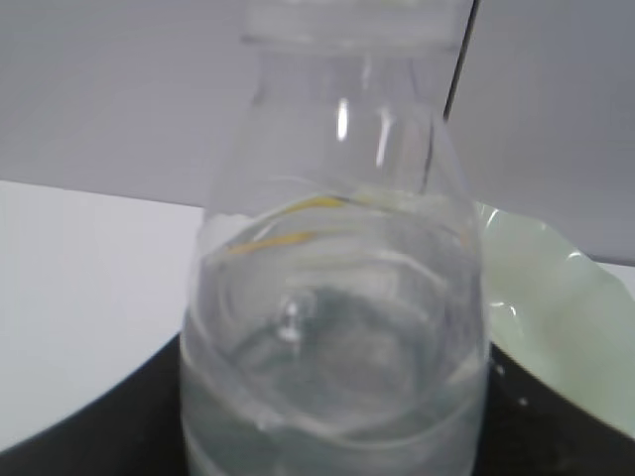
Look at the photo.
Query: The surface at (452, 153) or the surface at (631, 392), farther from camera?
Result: surface at (452, 153)
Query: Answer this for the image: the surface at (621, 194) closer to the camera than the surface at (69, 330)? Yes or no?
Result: no
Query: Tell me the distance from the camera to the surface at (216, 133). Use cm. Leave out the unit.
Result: 39.0
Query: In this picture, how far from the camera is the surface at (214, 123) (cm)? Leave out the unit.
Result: 38.6
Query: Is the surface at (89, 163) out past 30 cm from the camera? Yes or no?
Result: yes
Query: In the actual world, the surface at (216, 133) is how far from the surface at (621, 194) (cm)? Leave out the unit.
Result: 32.6
